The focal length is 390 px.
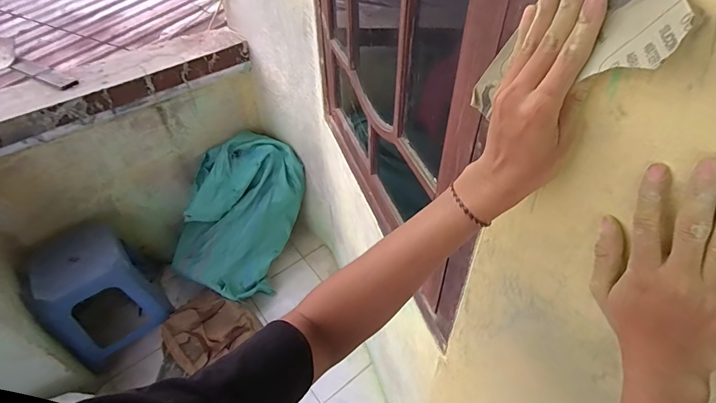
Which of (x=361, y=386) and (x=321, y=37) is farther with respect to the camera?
(x=361, y=386)

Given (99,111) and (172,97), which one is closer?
(99,111)

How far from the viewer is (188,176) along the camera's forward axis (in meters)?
1.74

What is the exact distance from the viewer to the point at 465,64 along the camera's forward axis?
43.2cm

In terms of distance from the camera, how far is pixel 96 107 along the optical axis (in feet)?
4.28

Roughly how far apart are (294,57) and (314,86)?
12.1cm

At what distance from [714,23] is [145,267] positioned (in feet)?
6.61

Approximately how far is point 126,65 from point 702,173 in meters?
1.61

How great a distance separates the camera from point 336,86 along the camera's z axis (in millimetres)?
1056

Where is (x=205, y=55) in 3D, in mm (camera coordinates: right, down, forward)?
(-575, -554, 1480)

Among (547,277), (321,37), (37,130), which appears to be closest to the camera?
(547,277)

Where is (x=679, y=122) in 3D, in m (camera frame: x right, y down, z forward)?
(0.214, -0.053, 0.259)

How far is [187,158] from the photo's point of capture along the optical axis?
1710 millimetres

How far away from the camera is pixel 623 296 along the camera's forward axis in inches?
12.33

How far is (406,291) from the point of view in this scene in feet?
1.25

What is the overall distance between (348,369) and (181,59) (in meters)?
1.32

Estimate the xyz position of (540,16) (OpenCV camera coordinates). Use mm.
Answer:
(135, -136, 285)

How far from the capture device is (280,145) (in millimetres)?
1649

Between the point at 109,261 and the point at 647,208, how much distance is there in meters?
1.53

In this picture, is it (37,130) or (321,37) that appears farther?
(37,130)

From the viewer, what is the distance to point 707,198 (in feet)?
0.83

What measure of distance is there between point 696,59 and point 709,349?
211 mm

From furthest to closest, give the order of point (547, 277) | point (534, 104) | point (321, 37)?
point (321, 37) → point (547, 277) → point (534, 104)
